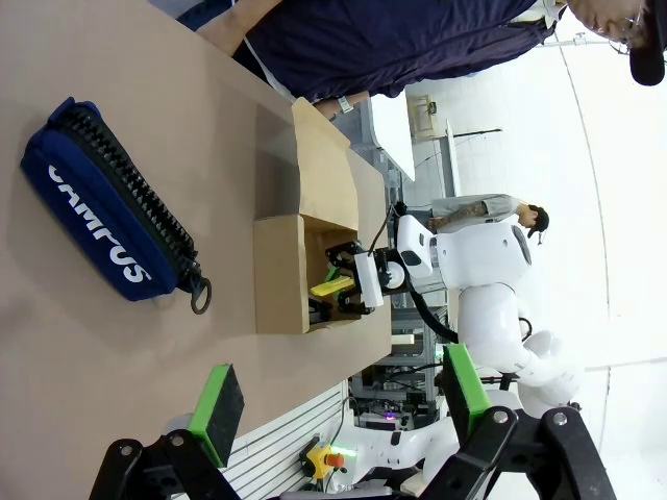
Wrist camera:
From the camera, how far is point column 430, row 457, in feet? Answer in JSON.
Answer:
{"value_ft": 3.0}
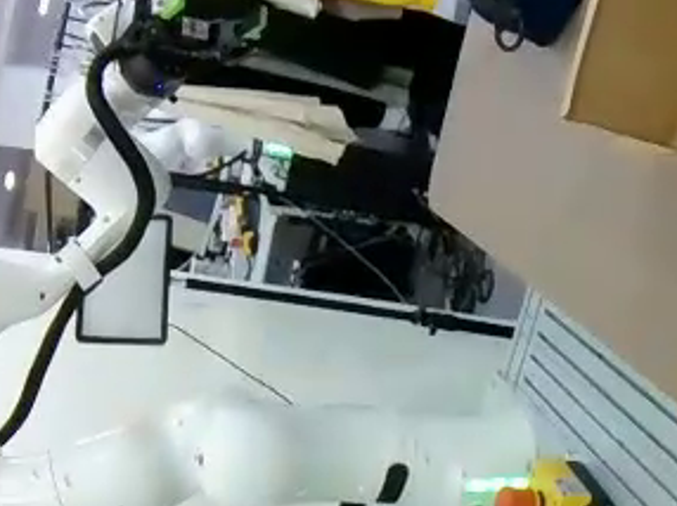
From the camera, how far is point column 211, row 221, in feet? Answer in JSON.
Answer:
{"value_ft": 12.3}
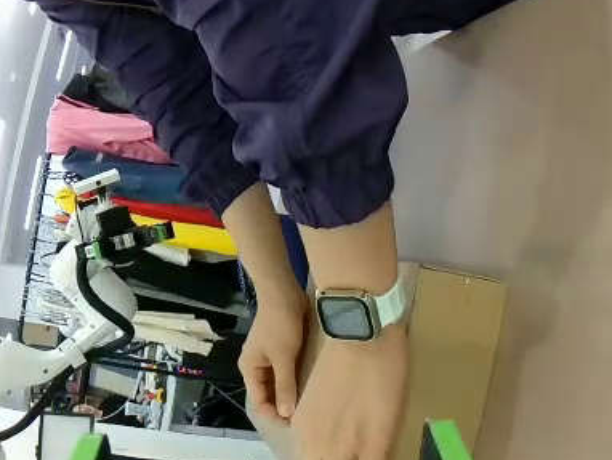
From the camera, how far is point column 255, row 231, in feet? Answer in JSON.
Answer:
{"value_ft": 2.2}
